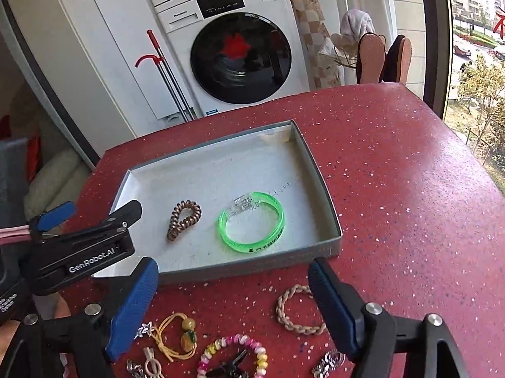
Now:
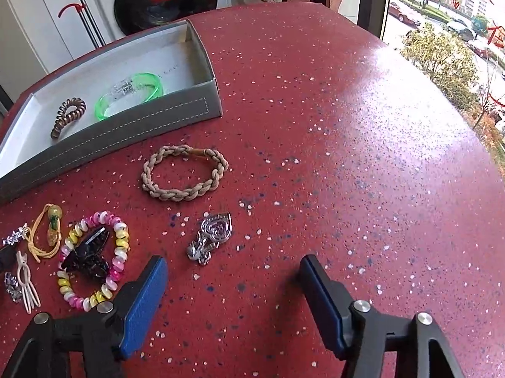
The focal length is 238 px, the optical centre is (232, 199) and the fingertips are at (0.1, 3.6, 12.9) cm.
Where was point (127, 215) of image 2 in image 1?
[263, 339]
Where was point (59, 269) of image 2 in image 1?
[200, 373]
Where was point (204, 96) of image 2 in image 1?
[331, 246]
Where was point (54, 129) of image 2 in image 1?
[170, 233]
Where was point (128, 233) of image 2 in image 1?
[266, 356]
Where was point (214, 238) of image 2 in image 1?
[333, 364]
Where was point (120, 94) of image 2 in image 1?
[239, 209]
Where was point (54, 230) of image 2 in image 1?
[191, 341]
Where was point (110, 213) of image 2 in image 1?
[249, 337]
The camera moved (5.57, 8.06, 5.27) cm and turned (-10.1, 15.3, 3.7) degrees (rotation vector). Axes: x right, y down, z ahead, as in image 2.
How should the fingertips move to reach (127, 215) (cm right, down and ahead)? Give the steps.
In image 1: (263, 339)
Lens distortion: too large to triangulate
Depth: about 15.5 cm
Right of the camera: about -7.3 cm
Down from the camera: about 1.2 cm
Offset = (right, down, depth) - fingertips = (-7.3, 1.2, 15.5) - (0.1, 3.6, 12.9) = (-7.4, -2.4, 2.6) cm
Between the fingers? no
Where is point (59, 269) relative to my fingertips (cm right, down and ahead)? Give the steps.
In image 1: (200, 373)
Lens distortion: too large to triangulate
Depth: about 14.0 cm
Right of the camera: about -13.2 cm
Down from the camera: about 5.3 cm
Offset = (right, down, depth) - fingertips = (-13.2, 5.3, 14.0) - (0.1, 3.6, 12.9) = (-13.3, 1.7, 1.1) cm
Between the fingers? no
